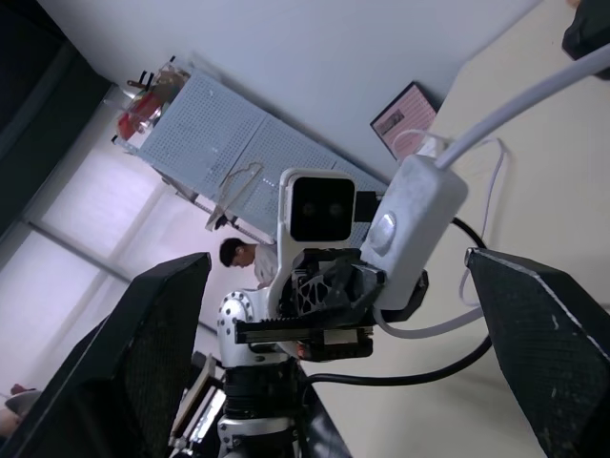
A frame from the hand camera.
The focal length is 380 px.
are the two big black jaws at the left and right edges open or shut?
open
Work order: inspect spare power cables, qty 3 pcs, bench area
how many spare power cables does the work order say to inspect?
3 pcs
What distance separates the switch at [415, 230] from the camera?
0.123 m
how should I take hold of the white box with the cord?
Grip the casing by its sides, keep off the round button and don't tug the cord.
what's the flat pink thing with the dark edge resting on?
the pale tabletop
